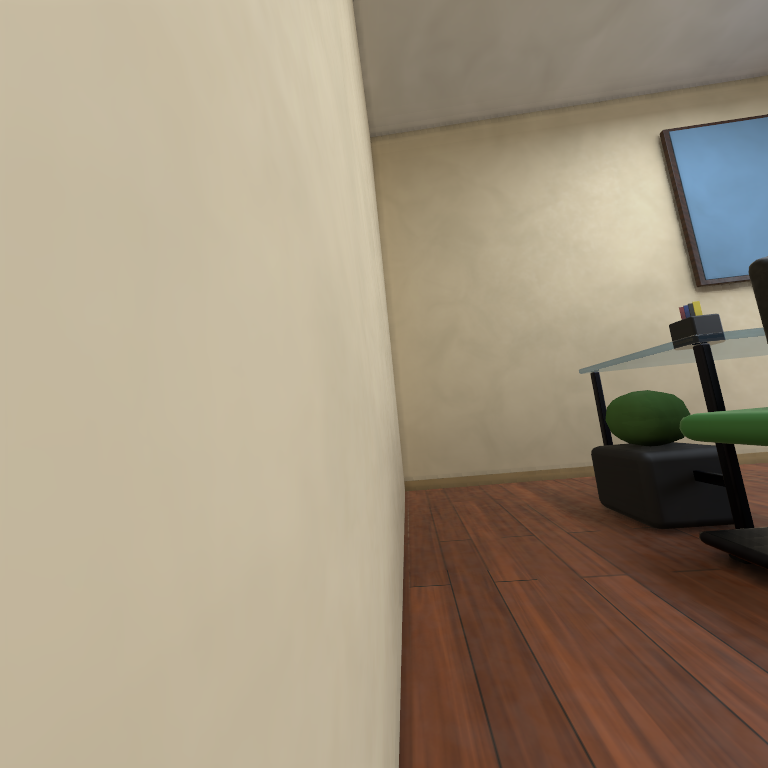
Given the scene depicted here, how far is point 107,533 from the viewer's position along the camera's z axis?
0.06 metres

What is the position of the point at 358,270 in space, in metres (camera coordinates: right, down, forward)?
(-0.051, -0.227, 0.595)

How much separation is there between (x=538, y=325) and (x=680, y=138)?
6.077 feet

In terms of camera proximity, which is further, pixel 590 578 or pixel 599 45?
pixel 599 45

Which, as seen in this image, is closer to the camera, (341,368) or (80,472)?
(80,472)

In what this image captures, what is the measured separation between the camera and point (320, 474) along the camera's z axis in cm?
21.2

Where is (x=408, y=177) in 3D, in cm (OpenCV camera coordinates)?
(20.9, -175.9, 253.2)

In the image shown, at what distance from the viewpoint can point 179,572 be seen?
0.08 metres

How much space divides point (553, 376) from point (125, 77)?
2.54 metres

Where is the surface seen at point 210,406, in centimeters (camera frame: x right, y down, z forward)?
(-5.8, 0.8, 10.0)

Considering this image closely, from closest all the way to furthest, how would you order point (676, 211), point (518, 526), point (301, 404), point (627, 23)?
point (301, 404) < point (518, 526) < point (627, 23) < point (676, 211)

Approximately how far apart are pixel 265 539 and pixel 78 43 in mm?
156

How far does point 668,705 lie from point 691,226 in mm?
3071

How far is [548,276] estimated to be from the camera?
7.660 ft

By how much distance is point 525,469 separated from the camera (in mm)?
2171

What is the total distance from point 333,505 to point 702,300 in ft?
10.55

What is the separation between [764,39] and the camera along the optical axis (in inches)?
84.76

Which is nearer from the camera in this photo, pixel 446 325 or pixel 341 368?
pixel 341 368

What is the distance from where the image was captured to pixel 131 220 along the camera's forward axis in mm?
76

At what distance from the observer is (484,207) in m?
2.45

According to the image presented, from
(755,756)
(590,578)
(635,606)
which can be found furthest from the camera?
(590,578)

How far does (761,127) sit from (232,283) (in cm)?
415.1

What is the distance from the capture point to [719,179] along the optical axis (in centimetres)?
226.2
